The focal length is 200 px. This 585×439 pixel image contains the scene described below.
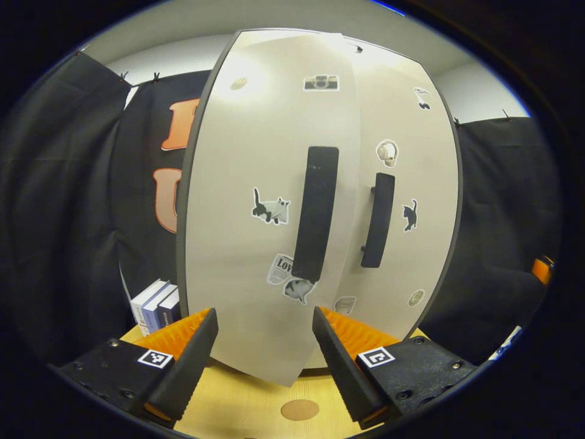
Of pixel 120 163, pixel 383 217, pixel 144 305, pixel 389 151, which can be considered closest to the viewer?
pixel 383 217

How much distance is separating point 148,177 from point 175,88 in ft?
1.902

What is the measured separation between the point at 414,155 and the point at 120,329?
1391mm

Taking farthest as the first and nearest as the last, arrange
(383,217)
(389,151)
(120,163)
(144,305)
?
(120,163), (144,305), (389,151), (383,217)

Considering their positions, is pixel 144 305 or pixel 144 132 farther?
pixel 144 132

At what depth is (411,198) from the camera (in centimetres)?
23.6

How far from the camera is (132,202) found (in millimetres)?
684

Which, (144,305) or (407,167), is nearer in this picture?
(407,167)

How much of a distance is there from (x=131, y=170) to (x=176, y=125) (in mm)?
326

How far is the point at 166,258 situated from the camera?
74.6cm

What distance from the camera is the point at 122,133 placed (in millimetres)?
599

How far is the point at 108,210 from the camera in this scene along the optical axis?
0.613 metres

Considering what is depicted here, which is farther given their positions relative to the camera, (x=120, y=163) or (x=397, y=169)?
(x=120, y=163)

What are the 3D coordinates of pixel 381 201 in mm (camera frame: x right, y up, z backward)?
(95, 22, -192)

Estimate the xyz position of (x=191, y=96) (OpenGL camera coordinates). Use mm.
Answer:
(-457, 684, -667)

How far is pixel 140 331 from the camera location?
40.0 cm

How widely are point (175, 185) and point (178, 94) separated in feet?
1.851

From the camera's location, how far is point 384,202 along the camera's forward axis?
192mm

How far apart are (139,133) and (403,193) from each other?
108.1cm

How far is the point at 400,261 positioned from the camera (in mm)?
248

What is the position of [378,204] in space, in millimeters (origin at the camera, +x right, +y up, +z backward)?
(92, 18, -192)

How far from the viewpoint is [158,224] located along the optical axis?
72.3 cm

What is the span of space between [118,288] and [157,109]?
108.4cm
